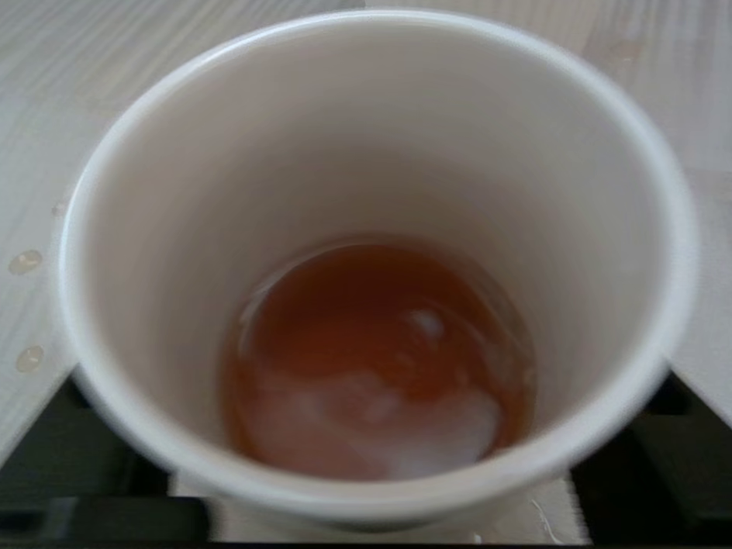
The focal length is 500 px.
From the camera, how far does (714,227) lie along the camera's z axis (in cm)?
18.6

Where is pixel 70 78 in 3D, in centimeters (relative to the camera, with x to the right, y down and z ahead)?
(-14.6, -9.7, 23.3)

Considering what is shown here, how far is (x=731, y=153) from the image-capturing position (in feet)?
0.681

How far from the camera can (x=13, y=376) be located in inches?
5.92

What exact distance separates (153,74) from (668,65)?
243 millimetres

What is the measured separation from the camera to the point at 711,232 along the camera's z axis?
0.605ft

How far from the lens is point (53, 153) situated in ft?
0.671

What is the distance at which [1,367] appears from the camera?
15.2cm

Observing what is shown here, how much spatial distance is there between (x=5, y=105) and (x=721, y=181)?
0.311m

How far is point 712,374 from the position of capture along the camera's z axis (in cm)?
15.4

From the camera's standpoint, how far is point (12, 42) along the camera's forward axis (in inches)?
9.95

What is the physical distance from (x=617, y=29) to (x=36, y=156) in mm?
283

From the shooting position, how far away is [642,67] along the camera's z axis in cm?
24.0

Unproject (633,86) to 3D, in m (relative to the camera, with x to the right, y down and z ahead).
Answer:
(0.119, -0.084, 0.232)

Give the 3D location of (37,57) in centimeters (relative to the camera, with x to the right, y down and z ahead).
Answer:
(-17.1, -11.3, 24.4)
